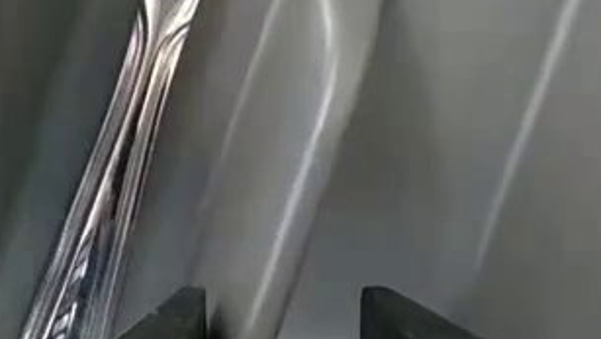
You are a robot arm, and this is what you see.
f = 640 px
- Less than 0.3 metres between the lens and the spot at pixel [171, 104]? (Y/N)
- Y
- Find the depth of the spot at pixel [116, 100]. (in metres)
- 0.127 metres
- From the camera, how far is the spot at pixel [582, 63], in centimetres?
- 14.6 centimetres
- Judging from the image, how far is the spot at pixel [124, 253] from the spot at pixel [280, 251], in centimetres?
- 5.0 centimetres
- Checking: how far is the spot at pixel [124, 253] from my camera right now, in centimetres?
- 12.9 centimetres
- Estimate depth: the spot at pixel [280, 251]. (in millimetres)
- 92 millimetres
